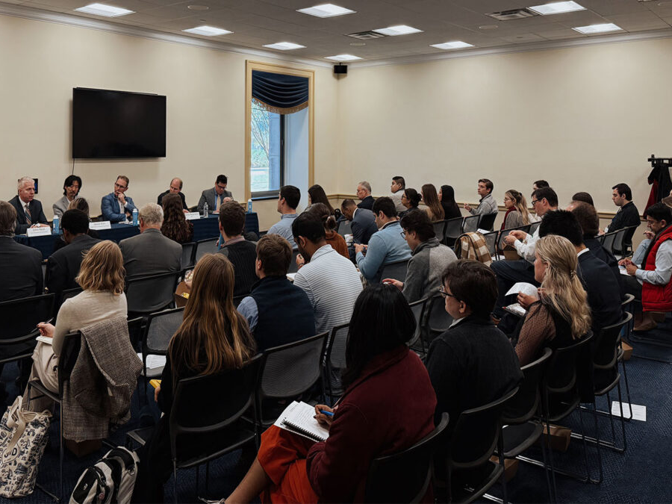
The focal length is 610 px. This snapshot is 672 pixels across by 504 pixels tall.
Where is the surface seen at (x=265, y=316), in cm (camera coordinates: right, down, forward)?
(-35, 32, 301)

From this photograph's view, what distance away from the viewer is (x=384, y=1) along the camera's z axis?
6986 mm

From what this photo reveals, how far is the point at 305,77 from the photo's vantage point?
11541mm

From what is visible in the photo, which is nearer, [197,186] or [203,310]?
[203,310]

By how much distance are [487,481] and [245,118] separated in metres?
8.83

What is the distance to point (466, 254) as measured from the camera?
5.01m

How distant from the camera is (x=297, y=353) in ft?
9.72

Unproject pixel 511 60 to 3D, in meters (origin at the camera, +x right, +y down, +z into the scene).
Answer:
(2.89, -3.16, 10.23)

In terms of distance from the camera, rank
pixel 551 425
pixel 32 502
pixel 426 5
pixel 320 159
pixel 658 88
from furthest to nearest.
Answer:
1. pixel 320 159
2. pixel 658 88
3. pixel 426 5
4. pixel 551 425
5. pixel 32 502

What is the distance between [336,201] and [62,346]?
9.82 metres

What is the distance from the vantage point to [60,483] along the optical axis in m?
2.98

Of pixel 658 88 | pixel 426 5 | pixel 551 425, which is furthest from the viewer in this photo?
pixel 658 88

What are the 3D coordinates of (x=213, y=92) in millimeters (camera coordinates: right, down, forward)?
(-1983, -2580, 9871)

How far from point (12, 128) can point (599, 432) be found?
23.3 feet

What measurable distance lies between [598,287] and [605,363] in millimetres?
430

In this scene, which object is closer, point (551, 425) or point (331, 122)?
point (551, 425)

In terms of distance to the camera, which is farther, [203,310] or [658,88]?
[658,88]

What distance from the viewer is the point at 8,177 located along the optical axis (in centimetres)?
736

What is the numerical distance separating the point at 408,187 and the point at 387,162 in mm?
625

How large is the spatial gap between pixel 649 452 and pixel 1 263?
411 centimetres

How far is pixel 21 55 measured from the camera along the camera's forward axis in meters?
7.33

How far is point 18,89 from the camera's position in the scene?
7358 mm

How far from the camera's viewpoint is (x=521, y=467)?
3.46 metres
